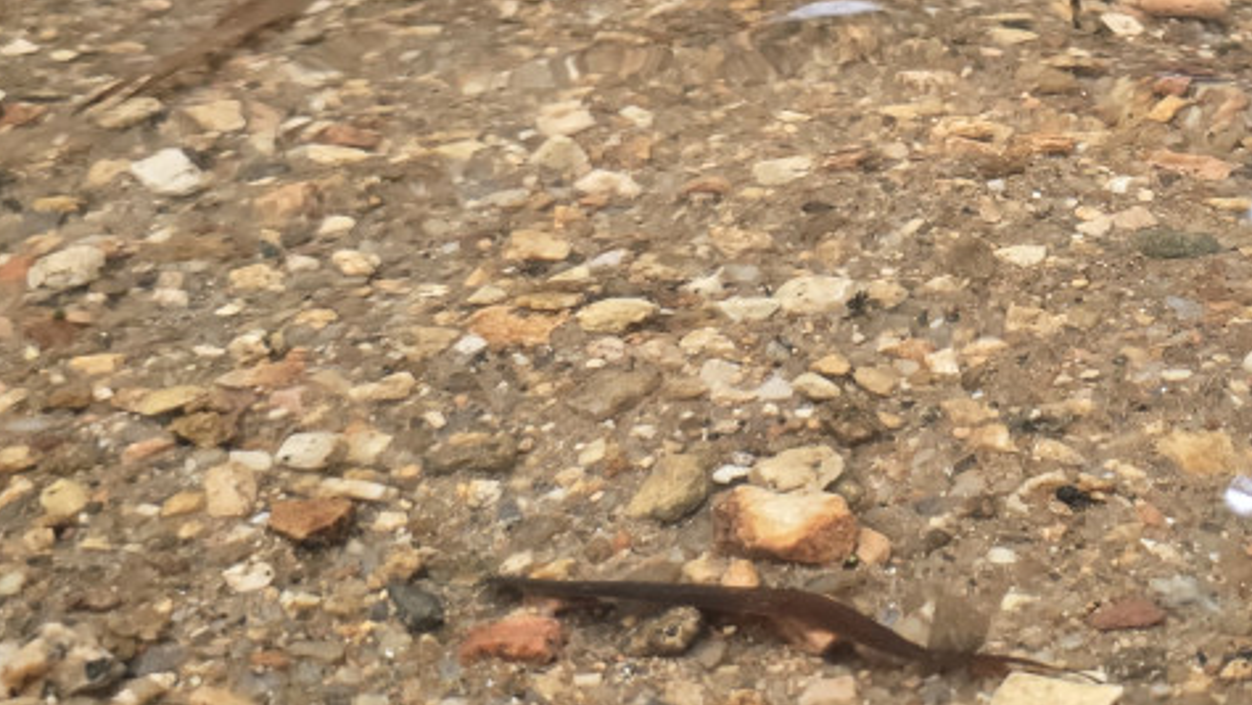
Question: So how far away from us is the dark stick in water at (767, 616) in this picture? No need to be exact.
Answer: 61 centimetres

Question: Please report the distance between the lens and point (46, 698). No need to be exact.
Answer: 60 centimetres

Question: Find the distance between point (709, 341) and the camera. No need to be exact.
Answer: 66 centimetres

Question: Give me the range from the camera to point (756, 661). No need to be exact.
Answer: 61 centimetres

Question: Tell me the distance from the viewpoint to point (349, 112). No need to be exact.
Answer: 73 centimetres

